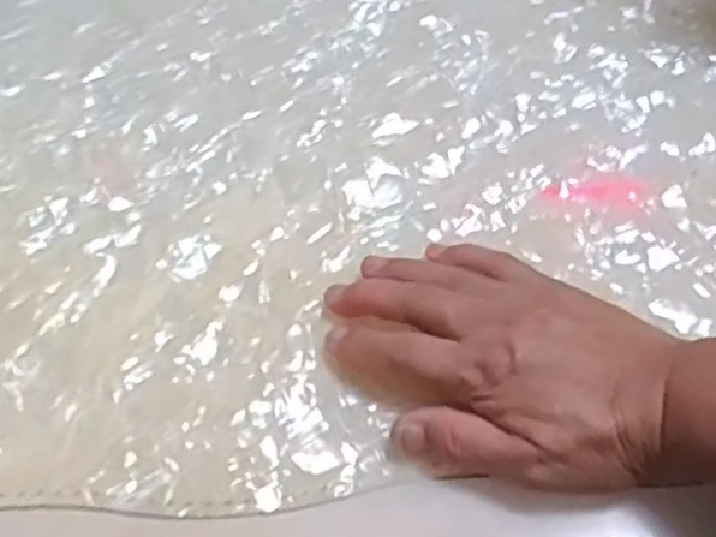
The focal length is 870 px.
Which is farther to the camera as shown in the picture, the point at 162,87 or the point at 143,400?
the point at 162,87

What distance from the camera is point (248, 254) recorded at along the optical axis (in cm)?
44.5

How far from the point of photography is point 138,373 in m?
0.414

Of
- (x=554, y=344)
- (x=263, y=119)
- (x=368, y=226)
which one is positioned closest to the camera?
(x=554, y=344)

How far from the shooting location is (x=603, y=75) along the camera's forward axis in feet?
1.650

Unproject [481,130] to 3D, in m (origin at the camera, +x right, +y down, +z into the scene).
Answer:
(0.070, -0.079, 0.485)

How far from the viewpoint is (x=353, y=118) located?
0.498 m

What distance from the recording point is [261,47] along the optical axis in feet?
1.768

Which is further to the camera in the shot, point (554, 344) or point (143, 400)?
point (143, 400)

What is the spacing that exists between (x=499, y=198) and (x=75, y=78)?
27.1 cm

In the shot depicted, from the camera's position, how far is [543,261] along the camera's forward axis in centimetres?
43.1

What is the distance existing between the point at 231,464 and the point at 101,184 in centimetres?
18.4

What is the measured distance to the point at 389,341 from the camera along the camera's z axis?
370 millimetres

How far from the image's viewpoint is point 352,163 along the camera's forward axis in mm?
477

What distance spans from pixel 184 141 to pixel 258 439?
19.1 cm

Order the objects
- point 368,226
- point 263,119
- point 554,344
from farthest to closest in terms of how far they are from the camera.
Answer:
point 263,119 > point 368,226 > point 554,344

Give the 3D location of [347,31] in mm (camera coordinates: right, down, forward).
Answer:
(-6, -150, 542)

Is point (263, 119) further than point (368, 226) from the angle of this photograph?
Yes

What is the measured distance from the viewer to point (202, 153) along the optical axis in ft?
1.616

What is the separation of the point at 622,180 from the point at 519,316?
0.133m

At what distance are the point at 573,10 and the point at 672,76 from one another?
3.18 inches

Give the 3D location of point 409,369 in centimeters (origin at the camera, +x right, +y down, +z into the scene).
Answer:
(2.2, 4.2, 36.5)

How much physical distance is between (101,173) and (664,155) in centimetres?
31.0
